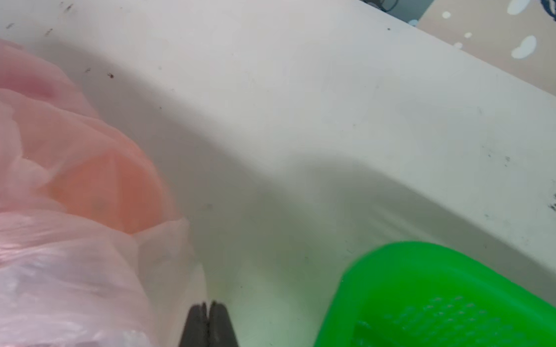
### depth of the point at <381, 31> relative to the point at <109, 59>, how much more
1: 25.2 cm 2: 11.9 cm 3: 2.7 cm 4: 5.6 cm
2

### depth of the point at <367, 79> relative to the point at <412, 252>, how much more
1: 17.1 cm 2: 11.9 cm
1

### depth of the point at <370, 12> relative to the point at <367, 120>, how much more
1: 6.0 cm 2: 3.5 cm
1

